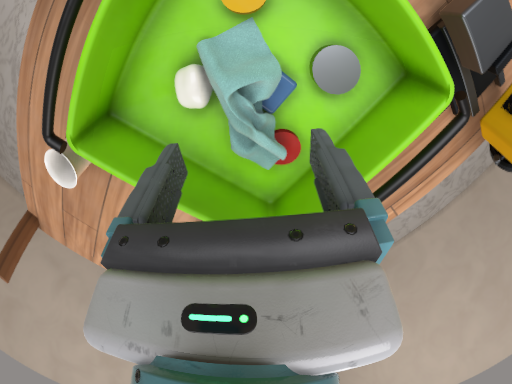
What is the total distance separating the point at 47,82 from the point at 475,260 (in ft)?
8.317

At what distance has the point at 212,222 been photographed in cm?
7.0

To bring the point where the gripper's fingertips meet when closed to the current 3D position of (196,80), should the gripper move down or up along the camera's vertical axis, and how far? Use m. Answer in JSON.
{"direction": "up", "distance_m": 0.100}

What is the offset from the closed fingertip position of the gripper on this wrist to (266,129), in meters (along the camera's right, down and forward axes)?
(0.022, -0.054, 0.124)

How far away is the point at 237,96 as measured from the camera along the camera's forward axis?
0.731 ft

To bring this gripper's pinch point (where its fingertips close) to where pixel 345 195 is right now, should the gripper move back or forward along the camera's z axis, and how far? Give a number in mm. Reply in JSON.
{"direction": "back", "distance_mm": 64}

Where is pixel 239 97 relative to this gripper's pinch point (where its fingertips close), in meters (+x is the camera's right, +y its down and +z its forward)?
(-0.011, -0.078, 0.074)

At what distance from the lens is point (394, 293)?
5.463 feet

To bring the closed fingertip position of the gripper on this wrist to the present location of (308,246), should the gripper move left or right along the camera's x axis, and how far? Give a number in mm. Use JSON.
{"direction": "right", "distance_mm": 23}

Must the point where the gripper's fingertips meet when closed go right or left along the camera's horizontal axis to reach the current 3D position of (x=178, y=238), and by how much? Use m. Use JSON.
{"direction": "left", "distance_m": 0.017}

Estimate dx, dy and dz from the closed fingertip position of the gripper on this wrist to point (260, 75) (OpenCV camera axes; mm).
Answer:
(13, -98, 58)

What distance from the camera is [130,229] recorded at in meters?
0.070

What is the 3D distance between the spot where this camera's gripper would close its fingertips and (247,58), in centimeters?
14.3

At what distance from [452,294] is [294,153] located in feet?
7.058

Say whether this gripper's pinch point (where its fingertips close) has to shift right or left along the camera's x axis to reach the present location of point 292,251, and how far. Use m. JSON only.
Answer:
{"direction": "right", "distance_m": 0.018}

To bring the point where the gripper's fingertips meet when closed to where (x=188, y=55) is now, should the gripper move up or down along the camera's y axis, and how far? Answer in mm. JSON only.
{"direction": "up", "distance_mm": 143}

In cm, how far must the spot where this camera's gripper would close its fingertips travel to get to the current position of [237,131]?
15.0

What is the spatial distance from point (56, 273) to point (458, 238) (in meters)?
4.108

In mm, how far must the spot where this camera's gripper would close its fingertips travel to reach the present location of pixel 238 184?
209

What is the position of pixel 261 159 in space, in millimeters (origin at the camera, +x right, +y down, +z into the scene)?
(8, -49, 317)
